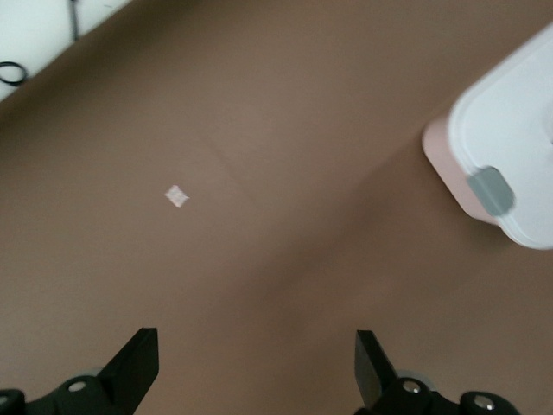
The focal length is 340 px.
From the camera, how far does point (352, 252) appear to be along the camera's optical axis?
546mm

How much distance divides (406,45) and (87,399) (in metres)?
0.596

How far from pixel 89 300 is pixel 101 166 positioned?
0.693 ft

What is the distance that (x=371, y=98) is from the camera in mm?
535

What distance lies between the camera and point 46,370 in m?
0.525

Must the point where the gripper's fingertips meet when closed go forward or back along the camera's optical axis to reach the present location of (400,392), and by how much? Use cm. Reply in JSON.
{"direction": "back", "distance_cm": 6.2}

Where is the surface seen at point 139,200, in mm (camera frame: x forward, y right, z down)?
(523, -219, -17)

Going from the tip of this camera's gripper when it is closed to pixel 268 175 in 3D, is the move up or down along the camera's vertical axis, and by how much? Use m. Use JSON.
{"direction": "up", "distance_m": 0.120}

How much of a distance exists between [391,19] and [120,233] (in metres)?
0.549

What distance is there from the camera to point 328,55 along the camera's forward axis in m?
0.534

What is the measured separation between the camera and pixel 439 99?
51.0cm

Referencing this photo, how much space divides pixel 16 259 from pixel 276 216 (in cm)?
40.8

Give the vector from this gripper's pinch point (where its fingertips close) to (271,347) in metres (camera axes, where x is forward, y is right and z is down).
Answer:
(0.379, -0.002, 0.160)

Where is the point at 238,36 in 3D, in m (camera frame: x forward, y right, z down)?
(0.526, -0.064, -0.276)

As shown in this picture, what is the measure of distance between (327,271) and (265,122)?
0.849 ft

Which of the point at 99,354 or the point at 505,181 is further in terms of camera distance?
the point at 99,354

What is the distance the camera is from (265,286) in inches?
21.22

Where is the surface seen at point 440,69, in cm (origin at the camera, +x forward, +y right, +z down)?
(51.4, 24.9, -21.9)

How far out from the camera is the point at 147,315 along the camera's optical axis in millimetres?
528

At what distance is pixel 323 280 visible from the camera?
545 millimetres

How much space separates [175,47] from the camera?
0.520 meters

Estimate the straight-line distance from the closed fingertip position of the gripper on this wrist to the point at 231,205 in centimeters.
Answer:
38.1

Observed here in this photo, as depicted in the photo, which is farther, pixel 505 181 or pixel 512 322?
pixel 512 322

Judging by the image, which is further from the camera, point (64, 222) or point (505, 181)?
point (64, 222)

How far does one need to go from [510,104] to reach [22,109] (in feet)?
2.328
